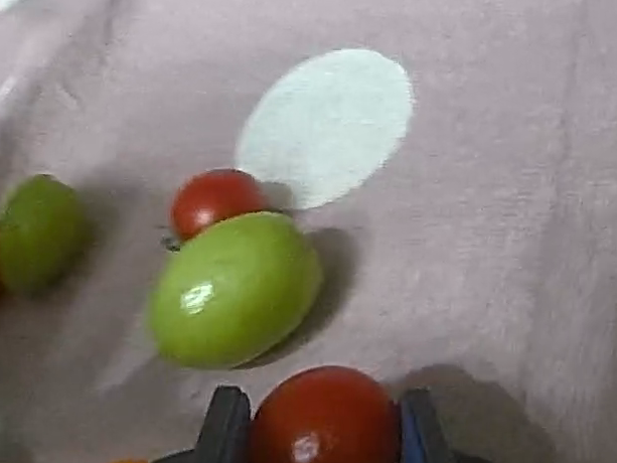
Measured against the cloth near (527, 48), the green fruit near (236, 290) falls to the left in the image.
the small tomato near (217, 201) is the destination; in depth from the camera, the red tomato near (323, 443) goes farther
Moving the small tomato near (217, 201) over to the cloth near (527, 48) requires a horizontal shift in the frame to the right.
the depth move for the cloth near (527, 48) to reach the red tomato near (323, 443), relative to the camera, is closer
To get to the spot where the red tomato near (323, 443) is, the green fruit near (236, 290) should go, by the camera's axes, 2 centimetres right, 3 centimetres down and 5 centimetres back.
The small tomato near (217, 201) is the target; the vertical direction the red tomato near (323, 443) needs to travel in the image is up.
